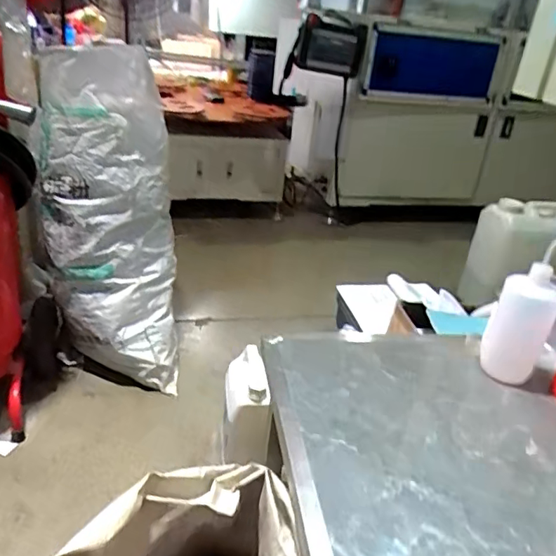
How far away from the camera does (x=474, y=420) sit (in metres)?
0.799

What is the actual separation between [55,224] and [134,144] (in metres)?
0.286

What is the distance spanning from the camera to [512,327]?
2.844 feet

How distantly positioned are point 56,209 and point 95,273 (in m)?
0.187

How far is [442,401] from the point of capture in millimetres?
835

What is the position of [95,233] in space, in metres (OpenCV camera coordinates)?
(-0.462, -0.113, 1.297)

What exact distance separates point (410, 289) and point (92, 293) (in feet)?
3.294

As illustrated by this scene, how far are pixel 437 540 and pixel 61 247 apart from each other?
3.626 feet

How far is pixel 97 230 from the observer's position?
129.5cm

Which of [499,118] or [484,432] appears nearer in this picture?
[484,432]

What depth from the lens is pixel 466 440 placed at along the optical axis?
74.7cm

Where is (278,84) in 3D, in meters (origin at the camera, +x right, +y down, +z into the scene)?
(0.002, -1.012, 2.685)

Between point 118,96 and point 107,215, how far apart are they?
305 mm

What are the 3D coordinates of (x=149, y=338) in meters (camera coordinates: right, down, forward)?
(-0.350, 0.166, 1.402)

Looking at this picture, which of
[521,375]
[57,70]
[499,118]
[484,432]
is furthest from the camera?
[499,118]

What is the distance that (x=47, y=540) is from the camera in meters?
1.026

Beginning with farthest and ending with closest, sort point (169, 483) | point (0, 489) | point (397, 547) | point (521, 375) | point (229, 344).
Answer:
point (229, 344), point (0, 489), point (521, 375), point (169, 483), point (397, 547)

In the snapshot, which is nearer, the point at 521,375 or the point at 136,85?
the point at 521,375

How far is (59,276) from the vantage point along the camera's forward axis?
1.367 meters

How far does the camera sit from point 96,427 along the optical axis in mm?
1302

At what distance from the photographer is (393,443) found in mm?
728

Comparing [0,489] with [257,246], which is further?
[257,246]

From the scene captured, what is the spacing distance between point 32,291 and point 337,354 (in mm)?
938
